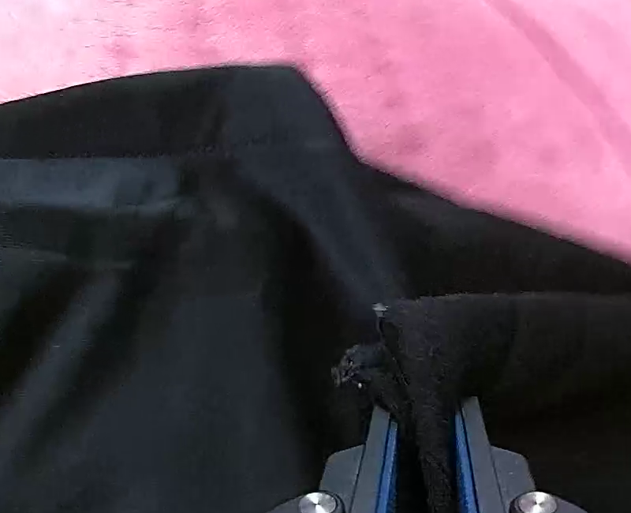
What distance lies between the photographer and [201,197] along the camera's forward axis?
158 millimetres

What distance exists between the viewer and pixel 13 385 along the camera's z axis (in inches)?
4.31

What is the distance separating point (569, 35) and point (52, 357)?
49.9 cm

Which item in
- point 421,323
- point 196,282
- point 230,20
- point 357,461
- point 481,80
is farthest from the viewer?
point 481,80

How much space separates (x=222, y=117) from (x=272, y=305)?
77 millimetres

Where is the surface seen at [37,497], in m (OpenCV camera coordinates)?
(-0.075, 0.058, 0.098)

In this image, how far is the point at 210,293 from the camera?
0.472 ft

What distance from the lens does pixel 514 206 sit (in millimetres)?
236

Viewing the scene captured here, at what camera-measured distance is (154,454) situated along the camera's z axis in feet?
0.38

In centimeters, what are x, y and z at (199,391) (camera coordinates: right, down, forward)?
(-3.3, 3.6, 12.8)

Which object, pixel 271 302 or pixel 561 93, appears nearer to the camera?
pixel 271 302

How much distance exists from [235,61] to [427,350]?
17.9 cm

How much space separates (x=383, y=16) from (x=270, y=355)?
24.8 centimetres

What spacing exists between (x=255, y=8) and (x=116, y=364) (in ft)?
0.70

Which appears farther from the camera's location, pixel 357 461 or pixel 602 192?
pixel 602 192

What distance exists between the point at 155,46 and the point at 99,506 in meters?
0.20

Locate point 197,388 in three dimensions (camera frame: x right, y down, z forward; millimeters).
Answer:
(-34, 35, 128)

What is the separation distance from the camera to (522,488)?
0.07m

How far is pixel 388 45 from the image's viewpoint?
274 mm

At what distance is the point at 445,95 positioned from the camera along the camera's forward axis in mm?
267

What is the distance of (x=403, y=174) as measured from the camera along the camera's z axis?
22.0 cm

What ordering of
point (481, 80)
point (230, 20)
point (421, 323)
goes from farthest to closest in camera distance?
point (481, 80) → point (230, 20) → point (421, 323)

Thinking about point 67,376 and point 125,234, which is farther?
point 125,234
